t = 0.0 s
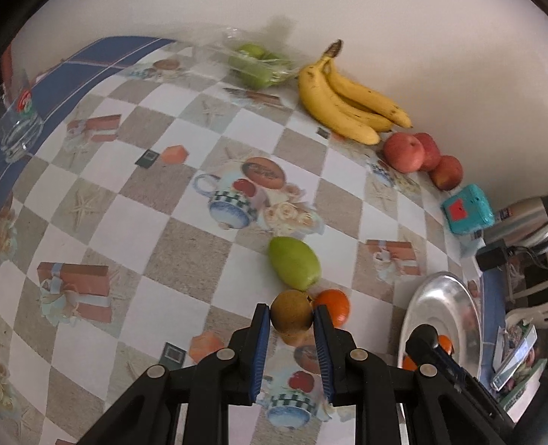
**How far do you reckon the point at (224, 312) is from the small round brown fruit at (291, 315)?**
9 cm

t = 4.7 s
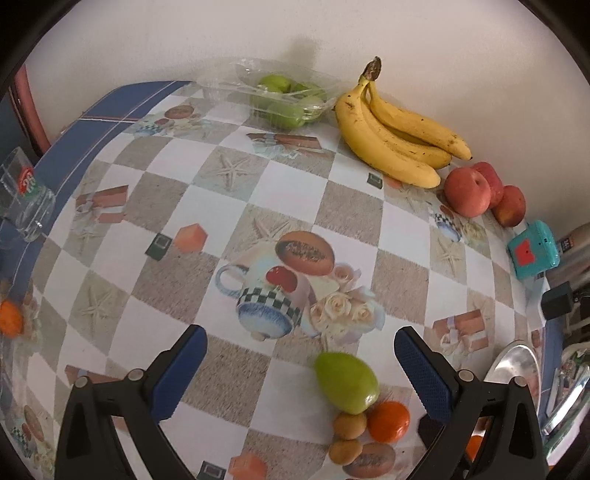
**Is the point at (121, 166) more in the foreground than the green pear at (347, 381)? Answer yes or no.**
no

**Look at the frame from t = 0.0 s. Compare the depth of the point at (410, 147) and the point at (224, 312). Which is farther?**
the point at (410, 147)

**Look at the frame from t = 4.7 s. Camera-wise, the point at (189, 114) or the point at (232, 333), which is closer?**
the point at (232, 333)

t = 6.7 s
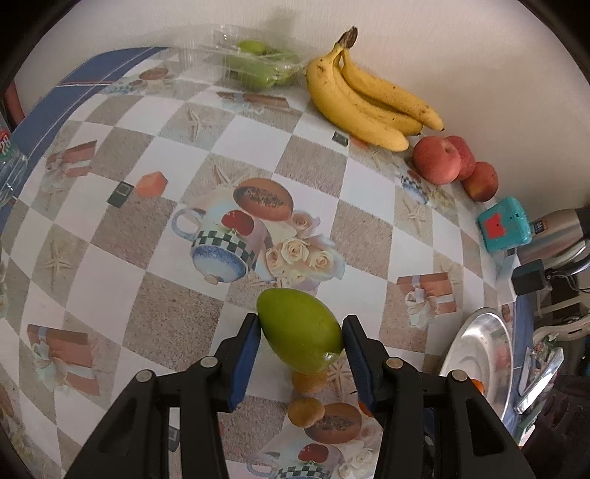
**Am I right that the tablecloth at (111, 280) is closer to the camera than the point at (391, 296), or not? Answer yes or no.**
yes

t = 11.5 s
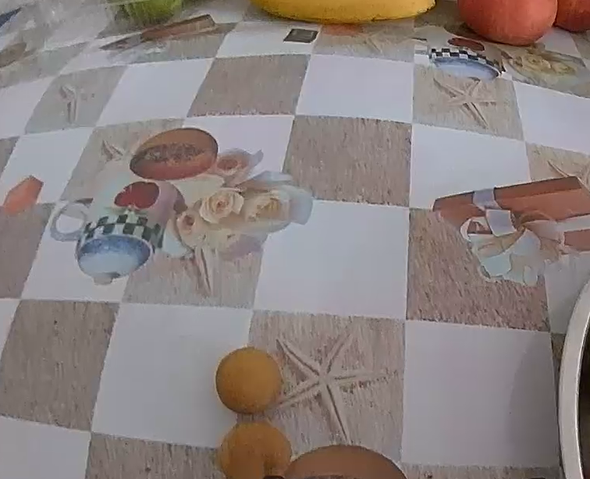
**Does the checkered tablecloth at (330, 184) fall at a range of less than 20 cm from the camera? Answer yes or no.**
no

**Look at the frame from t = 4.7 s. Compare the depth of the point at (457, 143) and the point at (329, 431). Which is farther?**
the point at (457, 143)

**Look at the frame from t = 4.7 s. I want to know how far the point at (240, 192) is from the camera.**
21 cm

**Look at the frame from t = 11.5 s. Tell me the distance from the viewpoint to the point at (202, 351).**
20 cm

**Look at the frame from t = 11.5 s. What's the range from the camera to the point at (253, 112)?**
28 cm

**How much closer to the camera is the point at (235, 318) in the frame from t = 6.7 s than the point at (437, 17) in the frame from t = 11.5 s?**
19 cm

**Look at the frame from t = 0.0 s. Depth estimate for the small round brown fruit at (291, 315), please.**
11 cm

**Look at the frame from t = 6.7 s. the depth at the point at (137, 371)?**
12 cm

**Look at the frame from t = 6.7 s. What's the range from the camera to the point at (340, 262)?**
19 cm

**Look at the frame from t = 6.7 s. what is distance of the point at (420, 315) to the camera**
20 cm

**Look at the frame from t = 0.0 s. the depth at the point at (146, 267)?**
18 cm

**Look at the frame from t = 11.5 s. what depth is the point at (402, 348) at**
19 cm

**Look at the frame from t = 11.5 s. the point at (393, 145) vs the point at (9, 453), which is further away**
the point at (393, 145)

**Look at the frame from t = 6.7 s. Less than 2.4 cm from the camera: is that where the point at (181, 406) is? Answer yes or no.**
no

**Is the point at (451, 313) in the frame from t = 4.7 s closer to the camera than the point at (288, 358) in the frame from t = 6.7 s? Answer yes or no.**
no

